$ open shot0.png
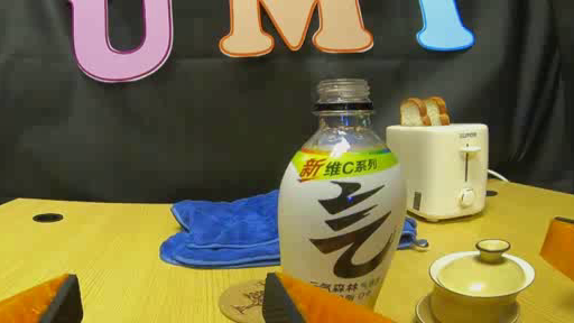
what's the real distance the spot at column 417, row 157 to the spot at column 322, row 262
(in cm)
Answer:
approximately 47.9 centimetres
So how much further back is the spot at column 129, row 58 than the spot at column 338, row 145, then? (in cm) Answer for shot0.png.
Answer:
approximately 53.0 centimetres
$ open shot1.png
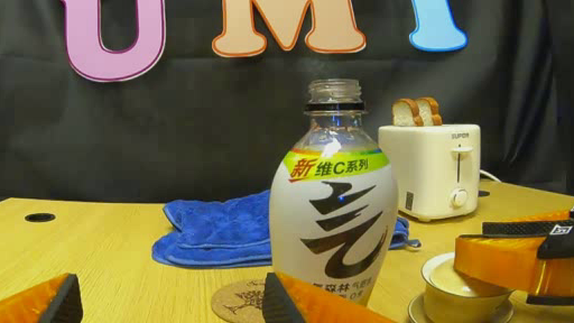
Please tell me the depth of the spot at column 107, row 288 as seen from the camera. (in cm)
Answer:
approximately 30.1 centimetres
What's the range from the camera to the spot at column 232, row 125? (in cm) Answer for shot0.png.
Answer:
approximately 73.0 centimetres
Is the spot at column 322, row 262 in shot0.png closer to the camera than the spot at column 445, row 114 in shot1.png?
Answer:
yep
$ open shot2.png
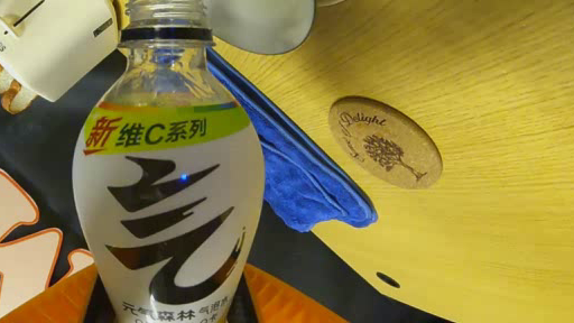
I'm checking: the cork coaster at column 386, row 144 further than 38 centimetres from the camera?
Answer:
nope
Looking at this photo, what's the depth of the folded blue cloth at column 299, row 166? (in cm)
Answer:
approximately 40.2 centimetres
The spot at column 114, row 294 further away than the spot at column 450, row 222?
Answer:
nope
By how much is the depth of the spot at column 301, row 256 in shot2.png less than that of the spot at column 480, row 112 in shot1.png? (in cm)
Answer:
11.9 centimetres
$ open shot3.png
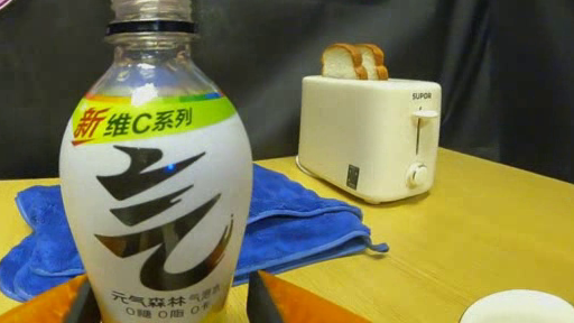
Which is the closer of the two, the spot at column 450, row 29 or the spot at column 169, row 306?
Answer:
the spot at column 169, row 306
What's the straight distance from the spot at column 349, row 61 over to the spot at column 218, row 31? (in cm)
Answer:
approximately 23.7 centimetres
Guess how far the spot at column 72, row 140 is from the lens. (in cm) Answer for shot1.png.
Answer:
approximately 65.6 centimetres
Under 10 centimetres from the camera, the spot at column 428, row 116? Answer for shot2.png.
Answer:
nope
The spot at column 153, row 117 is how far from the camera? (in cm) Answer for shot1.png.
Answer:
approximately 69.2 centimetres
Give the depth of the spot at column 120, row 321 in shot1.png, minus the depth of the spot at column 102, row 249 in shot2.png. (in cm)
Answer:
16.5 centimetres
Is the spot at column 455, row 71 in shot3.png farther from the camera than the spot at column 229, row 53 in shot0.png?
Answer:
yep
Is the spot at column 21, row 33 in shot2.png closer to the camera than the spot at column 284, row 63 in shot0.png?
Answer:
yep
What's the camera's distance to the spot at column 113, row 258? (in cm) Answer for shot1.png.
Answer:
approximately 38.2 centimetres
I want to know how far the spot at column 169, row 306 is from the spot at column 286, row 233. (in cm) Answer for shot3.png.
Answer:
approximately 21.5 centimetres
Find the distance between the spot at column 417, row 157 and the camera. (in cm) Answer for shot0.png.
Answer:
approximately 57.2 centimetres
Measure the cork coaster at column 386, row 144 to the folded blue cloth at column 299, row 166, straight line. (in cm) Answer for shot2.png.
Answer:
approximately 14.3 centimetres
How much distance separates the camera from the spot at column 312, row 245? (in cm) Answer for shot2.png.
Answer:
approximately 74.3 centimetres
